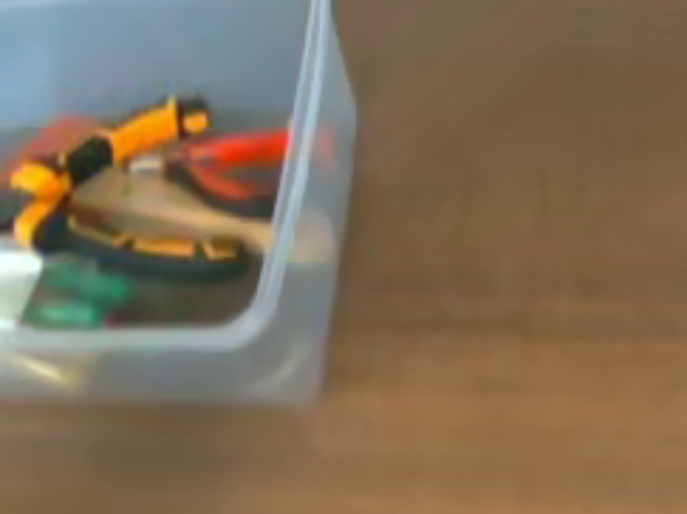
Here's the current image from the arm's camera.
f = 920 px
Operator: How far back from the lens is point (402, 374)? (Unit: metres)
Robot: 0.396 m.
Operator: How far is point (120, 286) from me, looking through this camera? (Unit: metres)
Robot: 0.441 m.
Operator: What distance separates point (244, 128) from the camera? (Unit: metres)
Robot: 0.485 m.
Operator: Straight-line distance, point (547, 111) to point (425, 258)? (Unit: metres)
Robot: 0.095 m.
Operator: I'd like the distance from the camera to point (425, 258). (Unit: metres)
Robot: 0.421 m.
